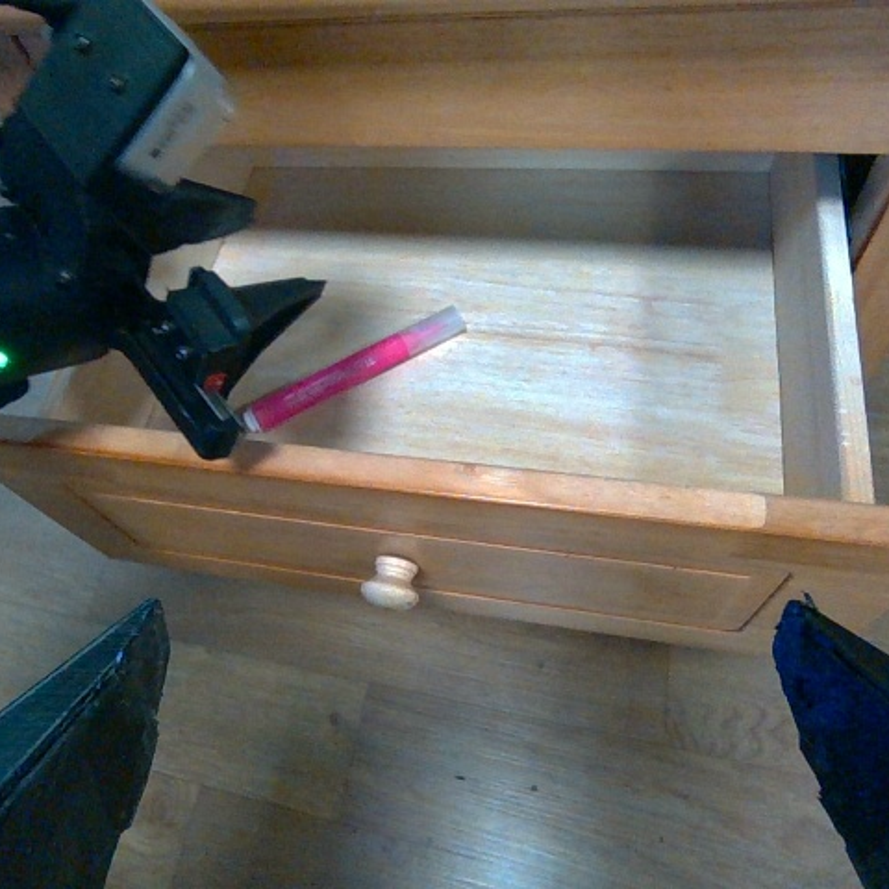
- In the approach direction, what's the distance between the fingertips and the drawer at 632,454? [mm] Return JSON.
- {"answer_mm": 237}
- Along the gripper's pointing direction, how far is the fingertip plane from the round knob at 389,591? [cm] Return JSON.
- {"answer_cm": 15.8}
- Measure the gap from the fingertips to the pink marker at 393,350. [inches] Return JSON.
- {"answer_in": 12.3}
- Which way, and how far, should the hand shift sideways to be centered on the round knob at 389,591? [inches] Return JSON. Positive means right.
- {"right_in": -0.5}
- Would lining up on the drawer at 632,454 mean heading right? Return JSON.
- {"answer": true}
